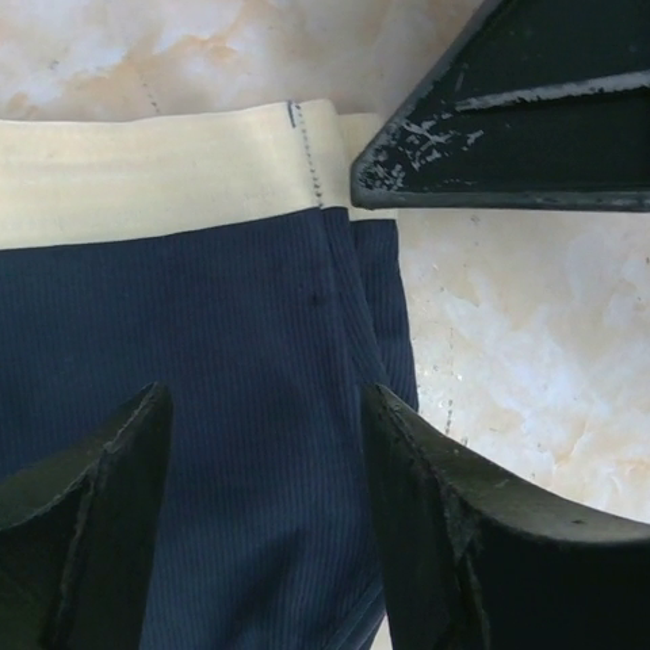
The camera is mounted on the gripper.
the cloth located at (133,251) less than 100 millimetres from the end effector fingertips Yes
After a 30 millimetres push forward along its pointing axis, is the end effector still shy of the beige waistband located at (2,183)? Yes
To get my fingers lined up with the beige waistband, which way and how far do I move sideways? Left: 72 millimetres
